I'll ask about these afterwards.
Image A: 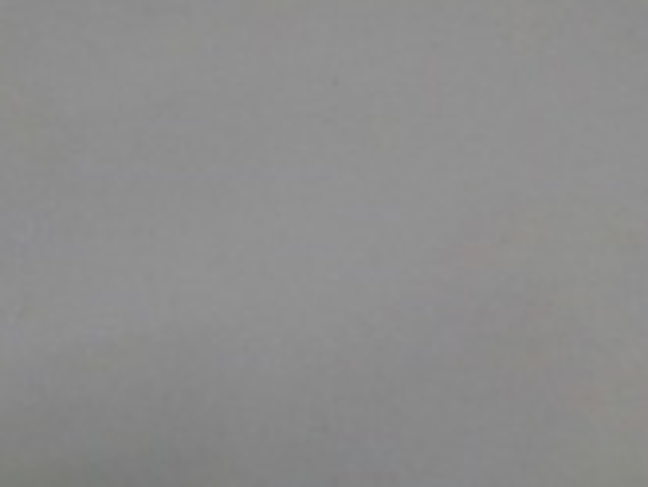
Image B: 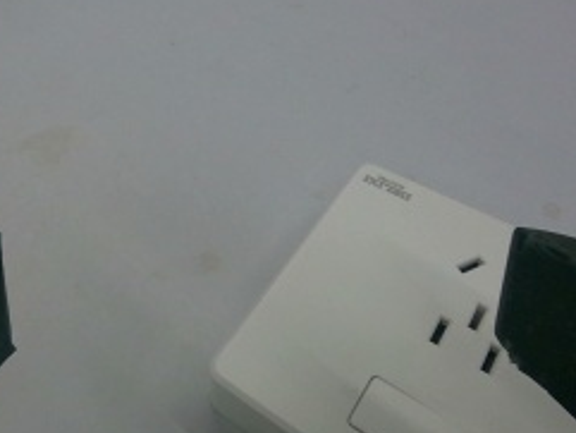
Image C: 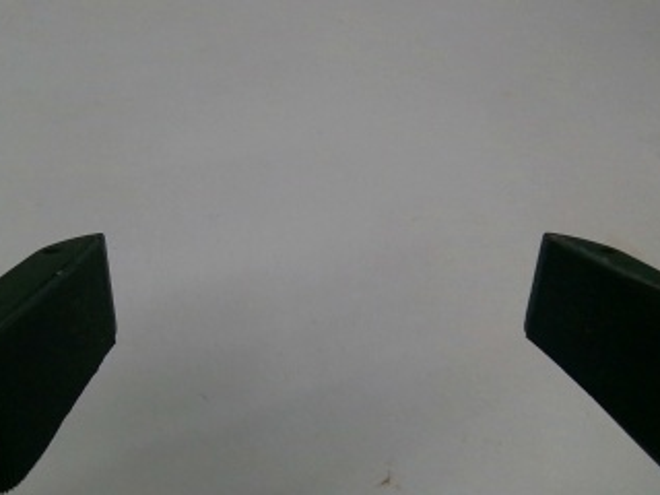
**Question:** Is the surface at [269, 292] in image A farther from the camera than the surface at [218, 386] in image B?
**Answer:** Yes

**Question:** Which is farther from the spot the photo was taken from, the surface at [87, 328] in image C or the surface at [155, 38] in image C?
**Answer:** The surface at [155, 38] in image C

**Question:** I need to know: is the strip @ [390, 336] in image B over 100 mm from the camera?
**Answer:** Yes

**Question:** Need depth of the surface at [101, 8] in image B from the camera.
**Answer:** Approx. 263 mm

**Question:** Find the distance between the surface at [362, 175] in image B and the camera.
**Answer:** Approx. 169 mm

